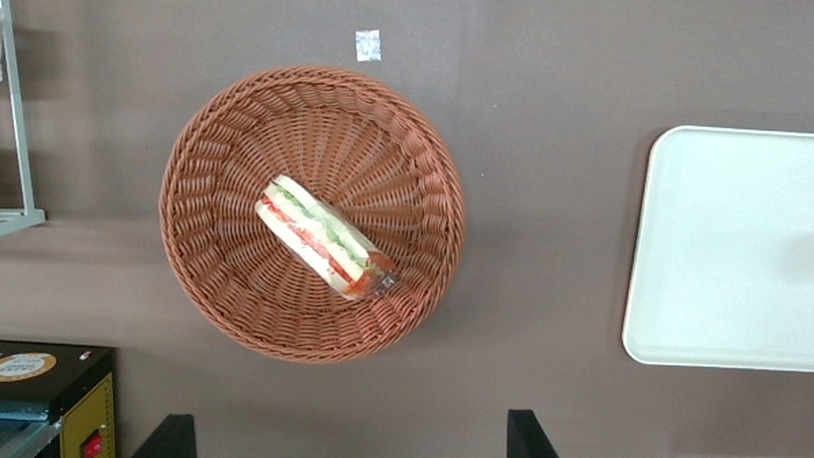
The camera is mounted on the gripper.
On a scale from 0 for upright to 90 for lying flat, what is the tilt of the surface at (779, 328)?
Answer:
90 deg
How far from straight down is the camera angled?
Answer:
12 deg
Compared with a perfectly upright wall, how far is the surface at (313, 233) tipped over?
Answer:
52 deg
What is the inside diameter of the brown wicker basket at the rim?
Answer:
27.5 centimeters
